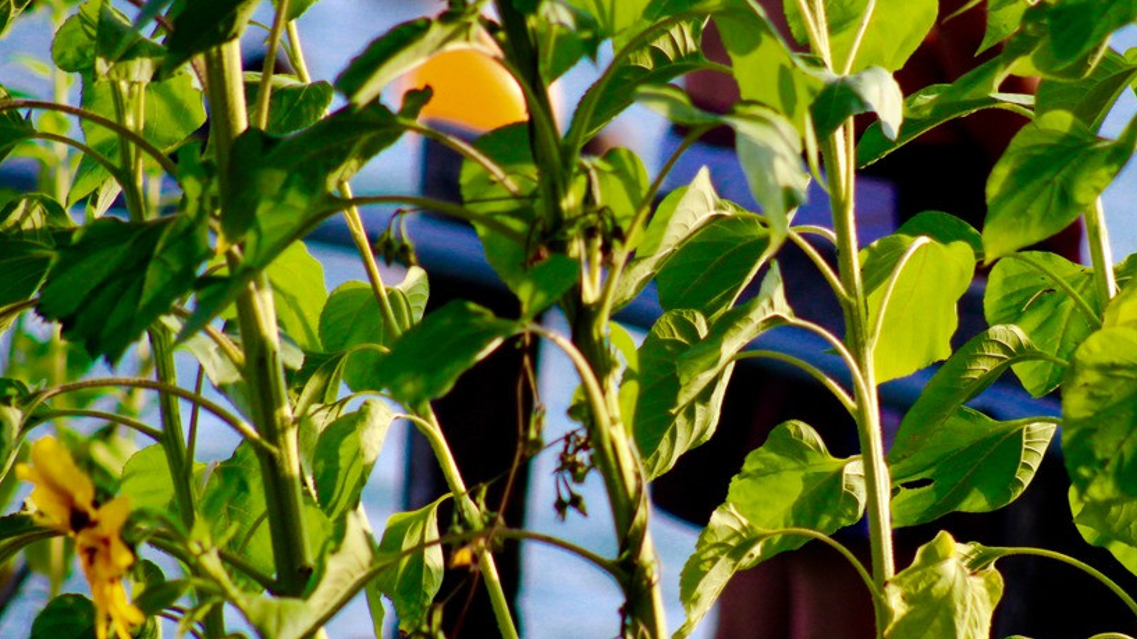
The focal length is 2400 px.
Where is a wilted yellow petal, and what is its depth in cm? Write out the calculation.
Position in the image: (56, 485)
Edges: (36, 442), (73, 531)
Span in pixels = sqrt((73 - 36)^2 + (531 - 442)^2) = 96 px
Actual span: about 5.4 cm
Depth = focal length * actual span / span in pixels = 2400 * 5.4 / 96 = 135.0 cm
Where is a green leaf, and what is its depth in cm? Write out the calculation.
Position in the image: (768, 508)
Edges: (674, 636), (830, 454)
Span in pixels = sqrt((830 - 674)^2 + (636 - 454)^2) = 240 px
Actual span: about 16.5 cm
Depth = focal length * actual span / span in pixels = 2400 * 16.5 / 240 = 165.0 cm
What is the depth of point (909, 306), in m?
1.66
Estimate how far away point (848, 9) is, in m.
1.73
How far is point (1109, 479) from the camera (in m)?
1.38
